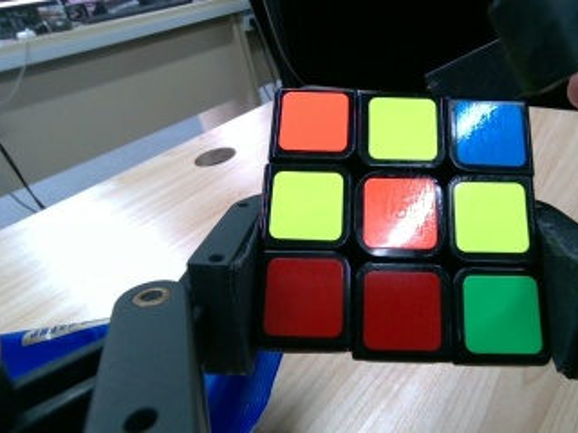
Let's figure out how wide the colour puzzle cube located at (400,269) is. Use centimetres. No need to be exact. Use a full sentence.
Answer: A gripper closing on the colour puzzle cube located at (400,269) needs an opening of about 6 cm.
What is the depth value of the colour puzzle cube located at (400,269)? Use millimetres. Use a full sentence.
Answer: Looking through the camera, the colour puzzle cube located at (400,269) is about 80 mm away.
